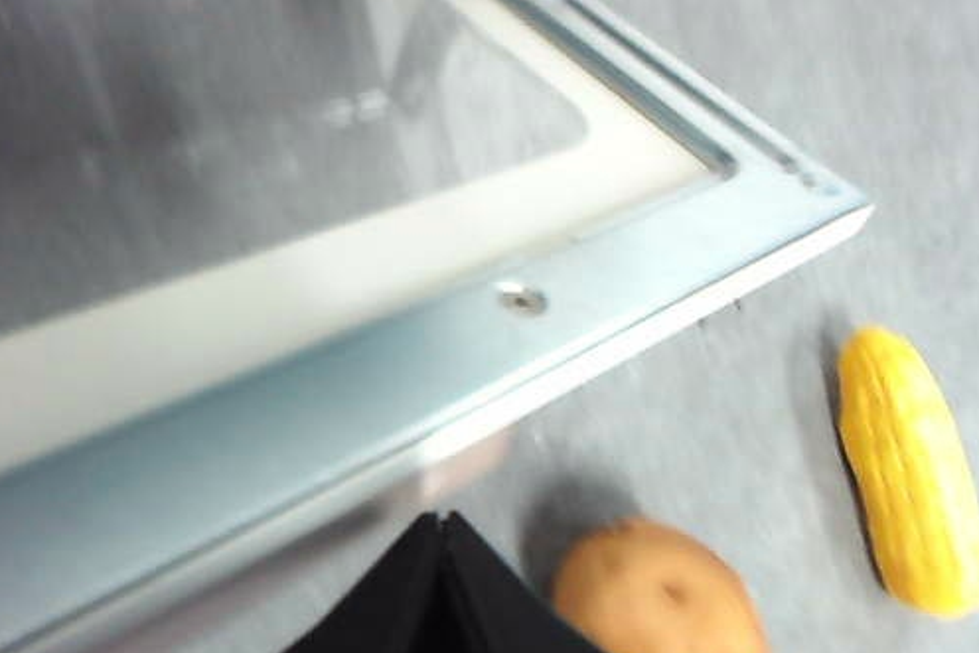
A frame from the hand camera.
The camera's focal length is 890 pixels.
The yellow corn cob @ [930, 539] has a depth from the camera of 38.7 cm.
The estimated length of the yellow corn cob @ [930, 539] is 13.3 cm.
